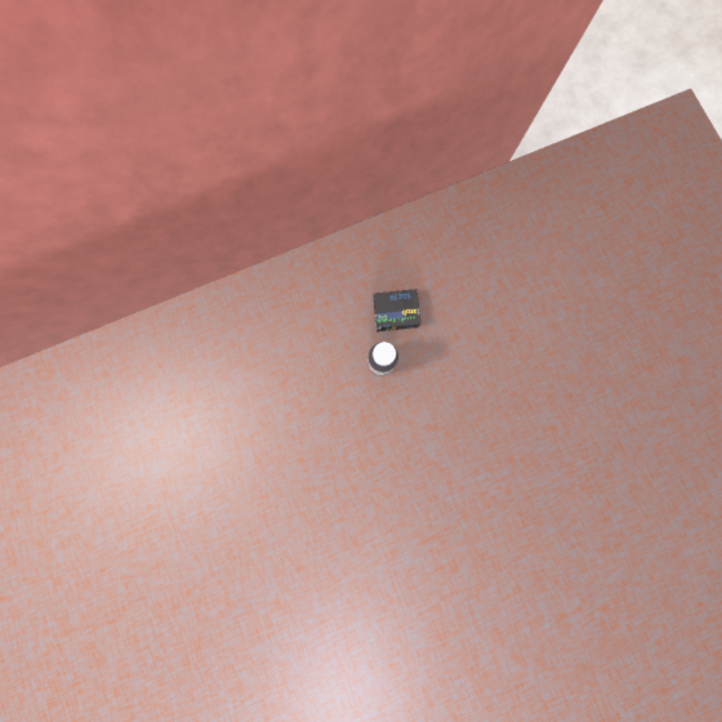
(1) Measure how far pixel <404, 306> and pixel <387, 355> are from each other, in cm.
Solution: 12.3
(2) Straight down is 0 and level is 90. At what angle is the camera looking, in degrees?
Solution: 7
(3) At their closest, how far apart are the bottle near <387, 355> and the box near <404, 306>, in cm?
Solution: 3.0
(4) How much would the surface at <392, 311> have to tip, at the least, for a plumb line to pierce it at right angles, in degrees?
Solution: 0
